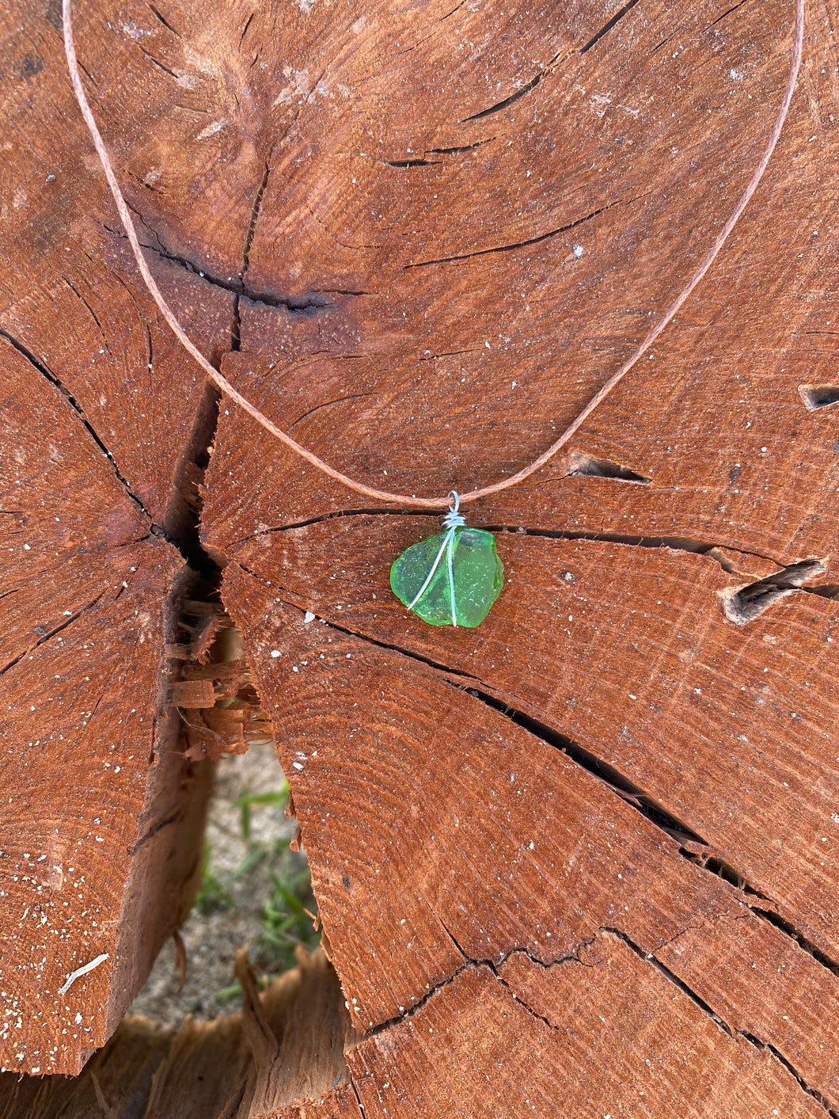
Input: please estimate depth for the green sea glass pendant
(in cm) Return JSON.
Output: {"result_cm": 19.8}
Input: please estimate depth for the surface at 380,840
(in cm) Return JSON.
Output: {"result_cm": 20.7}
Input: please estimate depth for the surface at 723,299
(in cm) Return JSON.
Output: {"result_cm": 19.8}
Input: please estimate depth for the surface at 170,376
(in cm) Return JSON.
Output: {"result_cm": 20.7}
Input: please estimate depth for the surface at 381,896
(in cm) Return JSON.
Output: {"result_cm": 20.7}
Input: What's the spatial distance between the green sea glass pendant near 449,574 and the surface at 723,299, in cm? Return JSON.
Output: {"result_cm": 8.2}
